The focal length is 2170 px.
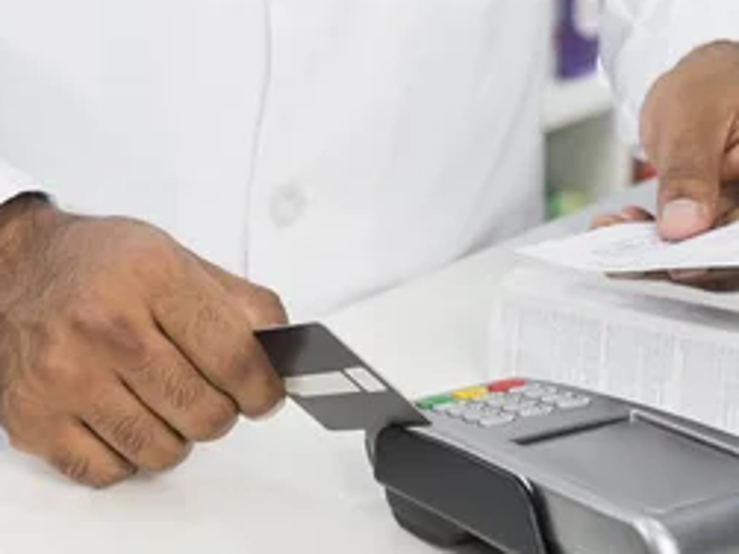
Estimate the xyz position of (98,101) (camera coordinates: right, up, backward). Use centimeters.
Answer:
(-18, 12, -142)

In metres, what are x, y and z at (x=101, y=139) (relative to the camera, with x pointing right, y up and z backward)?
(-0.18, 0.09, -1.42)

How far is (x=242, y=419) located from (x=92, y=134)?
0.32 meters

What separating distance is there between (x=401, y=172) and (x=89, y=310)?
0.47 metres

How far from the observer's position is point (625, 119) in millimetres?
1612

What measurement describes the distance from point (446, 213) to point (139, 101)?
10.4 inches

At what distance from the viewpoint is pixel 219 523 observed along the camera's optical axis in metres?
1.06

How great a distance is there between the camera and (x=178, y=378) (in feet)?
3.51

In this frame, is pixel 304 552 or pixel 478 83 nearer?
pixel 304 552

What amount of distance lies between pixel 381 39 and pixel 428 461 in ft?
1.78

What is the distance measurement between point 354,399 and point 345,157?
48 cm

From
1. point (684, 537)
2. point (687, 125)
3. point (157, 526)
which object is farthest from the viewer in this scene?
point (687, 125)

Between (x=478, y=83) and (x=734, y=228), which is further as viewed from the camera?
(x=478, y=83)

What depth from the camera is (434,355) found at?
4.25 ft

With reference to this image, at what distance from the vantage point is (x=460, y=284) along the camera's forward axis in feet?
4.67

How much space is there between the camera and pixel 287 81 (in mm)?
1436

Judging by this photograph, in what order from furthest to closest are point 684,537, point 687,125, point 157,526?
point 687,125 > point 157,526 > point 684,537

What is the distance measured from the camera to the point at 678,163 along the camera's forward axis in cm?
138

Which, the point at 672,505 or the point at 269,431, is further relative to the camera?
the point at 269,431

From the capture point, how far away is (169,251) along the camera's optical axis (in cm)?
110

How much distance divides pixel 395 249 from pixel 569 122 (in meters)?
1.52

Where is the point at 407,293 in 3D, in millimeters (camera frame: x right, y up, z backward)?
(24, -10, -1401)

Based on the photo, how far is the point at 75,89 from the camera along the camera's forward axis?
1.41 m
